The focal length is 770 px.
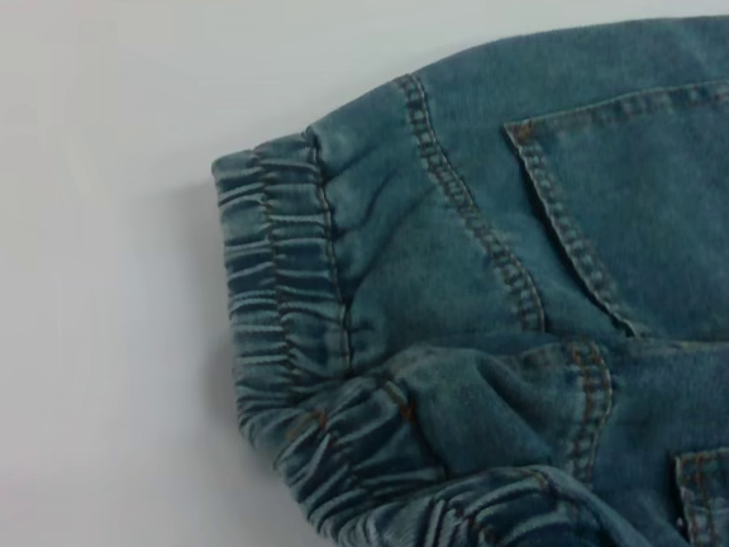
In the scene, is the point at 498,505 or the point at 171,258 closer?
the point at 498,505

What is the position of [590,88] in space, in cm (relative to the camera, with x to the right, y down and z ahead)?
(10.3, -8.5, 35.6)

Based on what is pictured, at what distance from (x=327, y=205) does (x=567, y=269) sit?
0.321 ft

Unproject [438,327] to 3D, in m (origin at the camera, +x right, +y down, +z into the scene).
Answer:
(0.027, 0.020, 0.281)

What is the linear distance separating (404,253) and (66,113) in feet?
0.526

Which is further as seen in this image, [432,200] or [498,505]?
[432,200]

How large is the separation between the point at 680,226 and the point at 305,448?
184 mm

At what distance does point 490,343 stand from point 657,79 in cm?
17.2

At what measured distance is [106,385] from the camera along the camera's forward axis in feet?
0.907

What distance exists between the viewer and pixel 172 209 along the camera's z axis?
0.313 meters

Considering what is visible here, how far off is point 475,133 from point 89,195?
0.536 feet

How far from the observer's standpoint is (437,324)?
28.2 centimetres

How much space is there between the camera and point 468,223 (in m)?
0.307

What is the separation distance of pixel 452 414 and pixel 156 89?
19.9 centimetres

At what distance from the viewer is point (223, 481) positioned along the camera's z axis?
0.865 feet

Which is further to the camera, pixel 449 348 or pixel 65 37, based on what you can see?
pixel 65 37

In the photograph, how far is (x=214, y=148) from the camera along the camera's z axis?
330 mm

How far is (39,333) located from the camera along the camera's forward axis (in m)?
0.284

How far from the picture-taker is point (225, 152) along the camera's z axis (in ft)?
1.079

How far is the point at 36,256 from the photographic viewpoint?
29.9cm

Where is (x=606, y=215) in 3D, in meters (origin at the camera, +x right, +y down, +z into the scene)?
(0.100, -0.024, 0.322)
